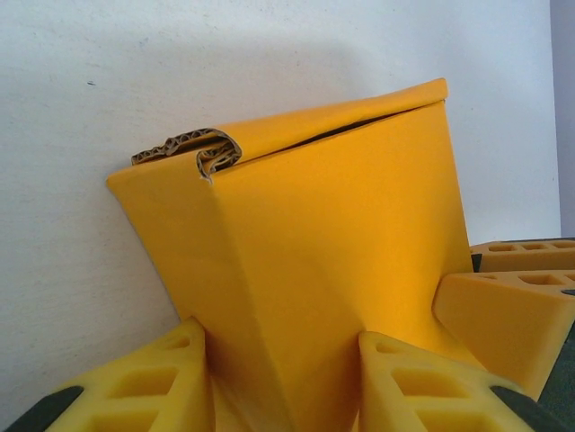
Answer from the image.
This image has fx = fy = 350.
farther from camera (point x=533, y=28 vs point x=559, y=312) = point x=533, y=28
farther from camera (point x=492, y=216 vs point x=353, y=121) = point x=492, y=216
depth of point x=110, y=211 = 8.3 cm
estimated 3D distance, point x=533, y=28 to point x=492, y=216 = 26.2 cm
